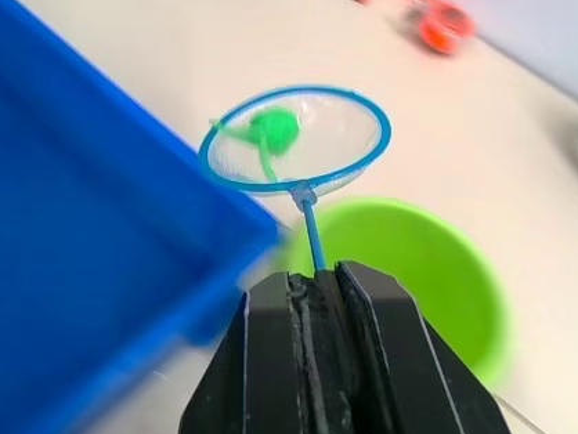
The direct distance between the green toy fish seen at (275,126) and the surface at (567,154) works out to 0.389 m.
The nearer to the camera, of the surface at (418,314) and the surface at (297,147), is the surface at (418,314).
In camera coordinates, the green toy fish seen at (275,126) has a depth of 0.210 m.
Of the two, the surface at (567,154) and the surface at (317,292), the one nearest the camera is the surface at (317,292).
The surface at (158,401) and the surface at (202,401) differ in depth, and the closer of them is the surface at (202,401).
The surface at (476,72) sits 0.552 m from the camera.
